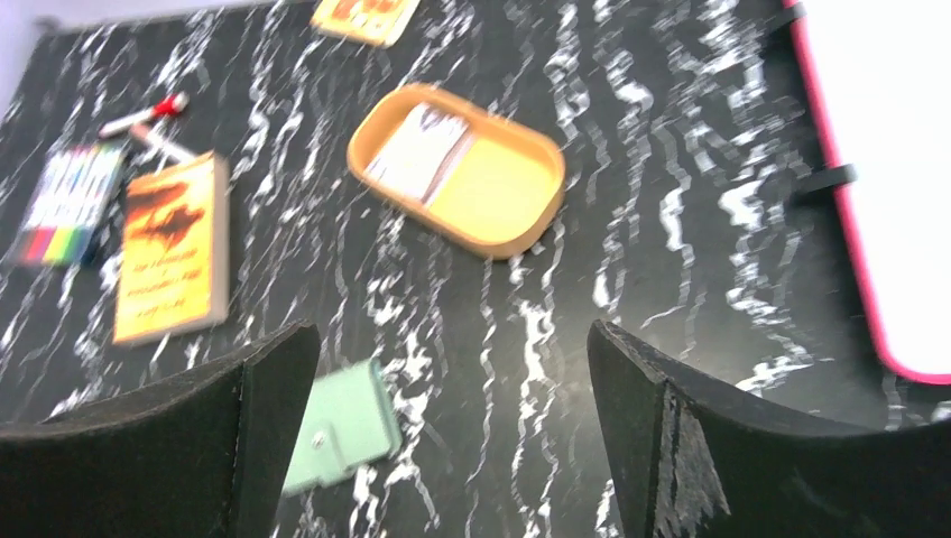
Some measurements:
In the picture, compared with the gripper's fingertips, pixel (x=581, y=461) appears lower.
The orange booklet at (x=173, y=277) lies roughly 41.6 centimeters from the fingertips.
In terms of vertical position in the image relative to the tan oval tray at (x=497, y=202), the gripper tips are further down.
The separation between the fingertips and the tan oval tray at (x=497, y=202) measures 28.9 centimeters.
